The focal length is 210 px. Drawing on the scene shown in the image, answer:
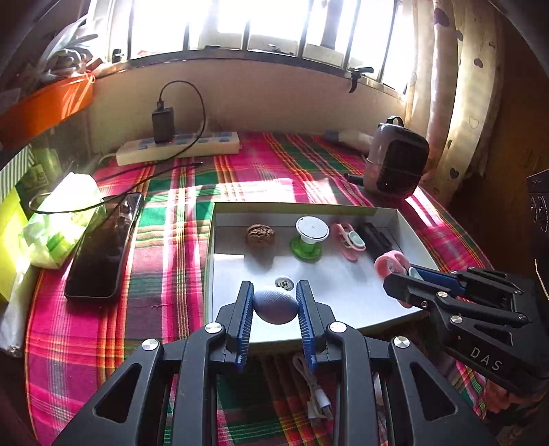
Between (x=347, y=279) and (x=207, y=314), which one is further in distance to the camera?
(x=347, y=279)

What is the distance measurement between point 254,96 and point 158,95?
230 mm

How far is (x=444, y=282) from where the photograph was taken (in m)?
0.115

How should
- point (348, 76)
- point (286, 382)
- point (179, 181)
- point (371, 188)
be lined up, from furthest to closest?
1. point (348, 76)
2. point (371, 188)
3. point (179, 181)
4. point (286, 382)

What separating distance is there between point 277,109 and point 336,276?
0.450 metres

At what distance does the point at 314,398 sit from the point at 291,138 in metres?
0.531

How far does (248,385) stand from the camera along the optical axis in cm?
12.5

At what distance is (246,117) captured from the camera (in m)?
0.467

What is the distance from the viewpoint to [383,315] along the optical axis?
0.179m

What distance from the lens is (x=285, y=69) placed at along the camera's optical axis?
39.9 centimetres

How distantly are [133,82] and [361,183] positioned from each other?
54.1cm

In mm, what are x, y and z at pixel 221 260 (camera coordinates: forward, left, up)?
(202, 52, -27)

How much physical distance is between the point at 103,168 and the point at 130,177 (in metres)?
0.107

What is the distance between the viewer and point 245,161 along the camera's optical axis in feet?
1.208

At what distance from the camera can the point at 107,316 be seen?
13.7cm

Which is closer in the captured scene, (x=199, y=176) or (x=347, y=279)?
(x=347, y=279)

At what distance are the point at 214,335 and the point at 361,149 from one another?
551 millimetres

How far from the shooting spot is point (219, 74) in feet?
1.215

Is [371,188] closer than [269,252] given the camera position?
No

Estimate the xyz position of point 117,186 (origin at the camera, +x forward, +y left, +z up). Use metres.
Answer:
(0.273, 0.260, 0.078)

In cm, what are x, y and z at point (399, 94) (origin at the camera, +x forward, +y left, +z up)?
(50.5, -42.2, 46.6)

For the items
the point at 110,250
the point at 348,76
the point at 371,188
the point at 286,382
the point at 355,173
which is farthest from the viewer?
the point at 348,76

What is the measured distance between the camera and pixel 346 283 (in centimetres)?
20.3
